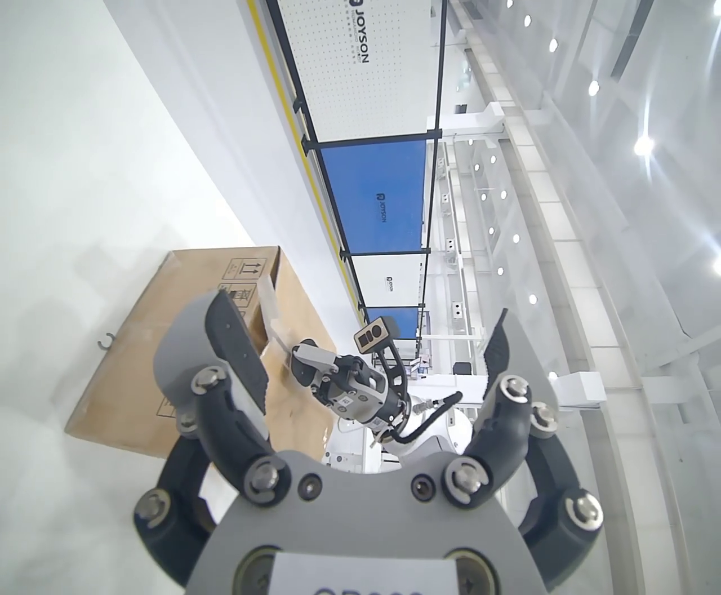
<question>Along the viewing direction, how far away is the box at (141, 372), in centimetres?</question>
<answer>25.6 centimetres.</answer>
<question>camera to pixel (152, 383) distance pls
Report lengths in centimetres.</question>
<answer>24.7 centimetres.</answer>
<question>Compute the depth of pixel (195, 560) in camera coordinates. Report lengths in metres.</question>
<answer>0.057 metres.</answer>
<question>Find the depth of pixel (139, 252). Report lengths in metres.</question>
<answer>0.315 metres.</answer>
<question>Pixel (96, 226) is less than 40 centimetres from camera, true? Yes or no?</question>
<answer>Yes.</answer>
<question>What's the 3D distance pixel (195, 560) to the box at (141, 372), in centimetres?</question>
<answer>27.1 centimetres.</answer>
